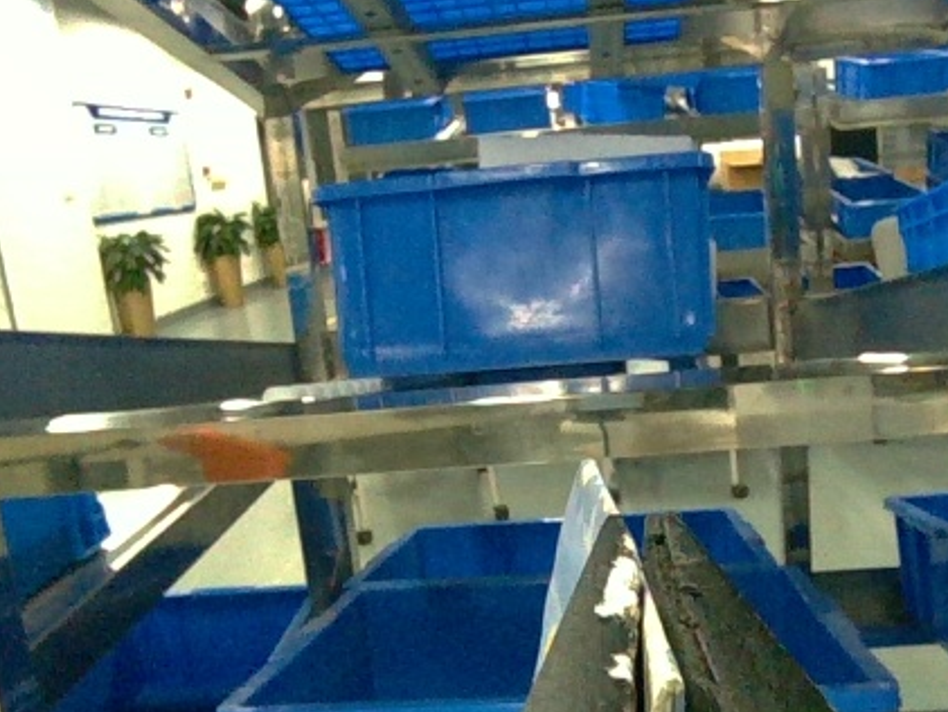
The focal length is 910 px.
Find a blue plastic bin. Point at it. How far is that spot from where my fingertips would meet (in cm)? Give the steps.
Where the fingertips would meet: pixel (633, 548), depth: about 10.0 cm
Blue plastic bin: pixel (559, 262), depth: about 79.4 cm
Forward = object depth - fingertip depth = 79.4 - 10.0 = 69.4 cm
Right of the fingertips: about -0.4 cm
Down from the fingertips: about -9.3 cm
Straight-line distance = sqrt(forward^2 + right^2 + down^2) = sqrt(69.4^2 + (-0.4)^2 + (-9.3)^2) = 70.0 cm
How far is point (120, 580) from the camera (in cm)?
82.1
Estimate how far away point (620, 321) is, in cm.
79.4
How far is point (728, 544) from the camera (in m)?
1.183
